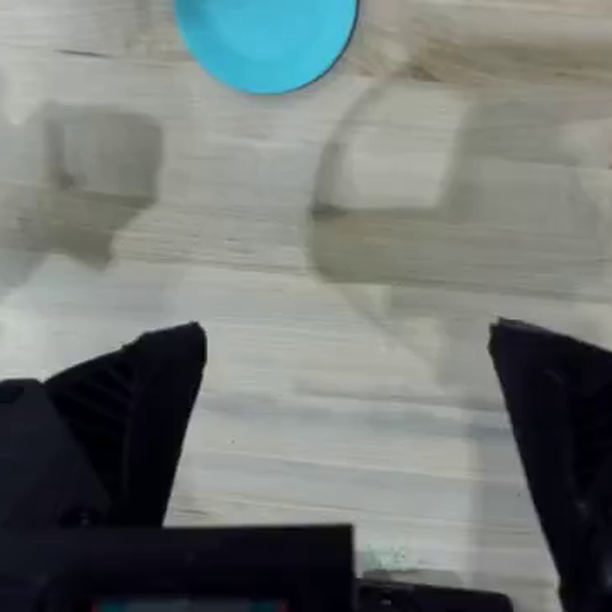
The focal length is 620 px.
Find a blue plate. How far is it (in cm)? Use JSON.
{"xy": [266, 45], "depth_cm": 39.6}
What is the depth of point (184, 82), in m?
0.410
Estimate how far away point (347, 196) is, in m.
0.422
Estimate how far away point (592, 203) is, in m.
0.414
